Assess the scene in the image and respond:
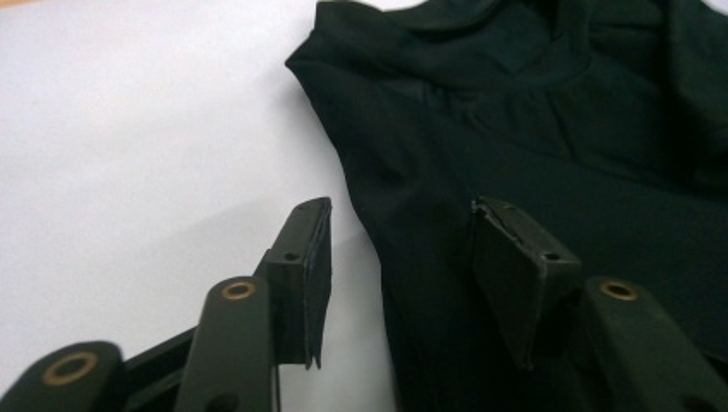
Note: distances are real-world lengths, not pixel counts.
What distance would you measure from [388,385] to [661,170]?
0.442 ft

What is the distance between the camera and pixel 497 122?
0.514 ft

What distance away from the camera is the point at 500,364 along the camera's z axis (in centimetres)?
8.7

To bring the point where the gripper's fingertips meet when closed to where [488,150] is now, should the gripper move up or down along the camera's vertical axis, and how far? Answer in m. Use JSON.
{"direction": "up", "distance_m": 0.028}

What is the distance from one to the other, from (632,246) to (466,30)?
125 millimetres

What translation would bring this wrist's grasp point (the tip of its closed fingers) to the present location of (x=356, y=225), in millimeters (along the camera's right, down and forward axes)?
(-13, 0, 13)

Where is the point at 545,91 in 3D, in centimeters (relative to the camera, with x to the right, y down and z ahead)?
(8.2, -5.1, 16.7)

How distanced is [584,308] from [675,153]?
0.131 meters

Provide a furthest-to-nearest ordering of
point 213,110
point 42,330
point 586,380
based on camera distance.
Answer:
point 213,110
point 42,330
point 586,380

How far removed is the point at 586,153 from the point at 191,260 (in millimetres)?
154

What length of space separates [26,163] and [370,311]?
130mm

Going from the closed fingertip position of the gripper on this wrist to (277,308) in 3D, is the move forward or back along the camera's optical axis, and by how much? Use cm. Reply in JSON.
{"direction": "back", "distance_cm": 4.2}

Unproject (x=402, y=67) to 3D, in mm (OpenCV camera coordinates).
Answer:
(18, -61, 164)

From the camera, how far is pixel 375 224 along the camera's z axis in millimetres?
108

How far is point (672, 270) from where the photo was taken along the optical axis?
4.32 inches

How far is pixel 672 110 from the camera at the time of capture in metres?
0.162

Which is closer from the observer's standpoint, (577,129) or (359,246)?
(359,246)

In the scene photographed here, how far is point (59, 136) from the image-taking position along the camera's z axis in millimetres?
136

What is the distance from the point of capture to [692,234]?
119mm

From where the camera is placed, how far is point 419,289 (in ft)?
0.315

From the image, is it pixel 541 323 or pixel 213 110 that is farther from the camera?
pixel 213 110

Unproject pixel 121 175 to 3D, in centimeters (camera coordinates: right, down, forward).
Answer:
(-8.6, -1.0, 13.2)

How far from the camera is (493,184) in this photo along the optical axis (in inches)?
5.14

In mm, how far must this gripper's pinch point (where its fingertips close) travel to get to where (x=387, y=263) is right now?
15

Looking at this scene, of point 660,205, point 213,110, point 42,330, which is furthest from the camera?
point 213,110

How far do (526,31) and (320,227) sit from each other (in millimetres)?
170

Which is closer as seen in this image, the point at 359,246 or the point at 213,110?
the point at 359,246
